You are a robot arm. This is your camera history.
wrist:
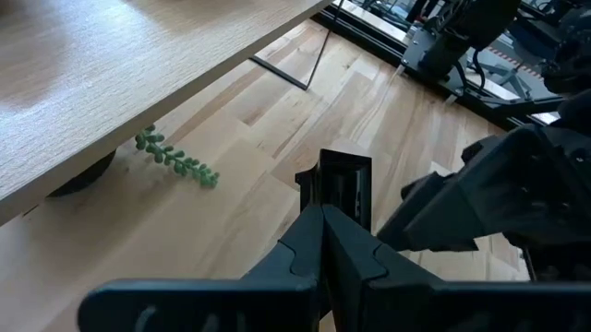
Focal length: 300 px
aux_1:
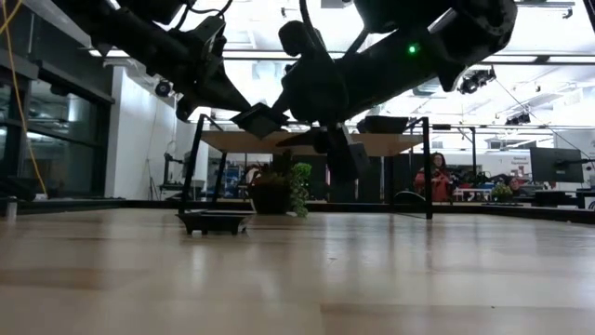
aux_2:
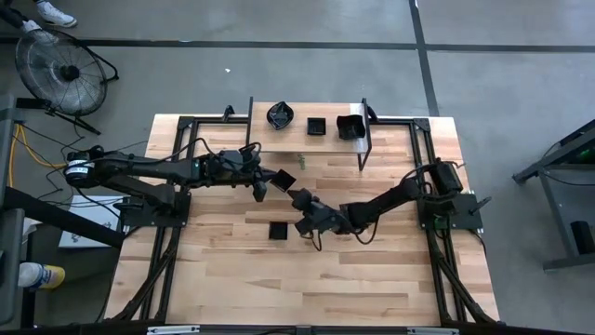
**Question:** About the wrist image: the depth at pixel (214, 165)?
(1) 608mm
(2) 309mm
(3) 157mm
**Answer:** 2

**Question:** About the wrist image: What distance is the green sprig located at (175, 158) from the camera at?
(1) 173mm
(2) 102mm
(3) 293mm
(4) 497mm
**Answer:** 3

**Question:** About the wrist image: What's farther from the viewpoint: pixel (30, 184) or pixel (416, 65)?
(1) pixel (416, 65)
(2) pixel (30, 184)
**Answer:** 1

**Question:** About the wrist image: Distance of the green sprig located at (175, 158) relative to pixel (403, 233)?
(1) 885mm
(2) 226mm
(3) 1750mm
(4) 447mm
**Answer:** 2

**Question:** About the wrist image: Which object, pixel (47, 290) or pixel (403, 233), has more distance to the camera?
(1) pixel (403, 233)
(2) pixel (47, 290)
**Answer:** 2

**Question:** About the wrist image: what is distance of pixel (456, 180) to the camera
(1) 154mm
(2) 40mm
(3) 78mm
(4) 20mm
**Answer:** 1

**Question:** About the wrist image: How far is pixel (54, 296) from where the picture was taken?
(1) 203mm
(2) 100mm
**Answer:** 1

